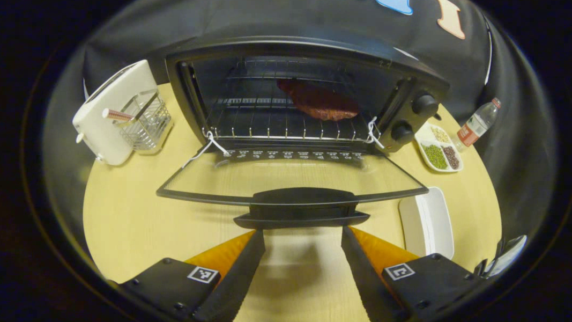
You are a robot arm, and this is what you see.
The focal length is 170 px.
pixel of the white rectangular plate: x=429, y=221
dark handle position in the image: x=302, y=205
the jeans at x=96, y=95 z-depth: Not in view.
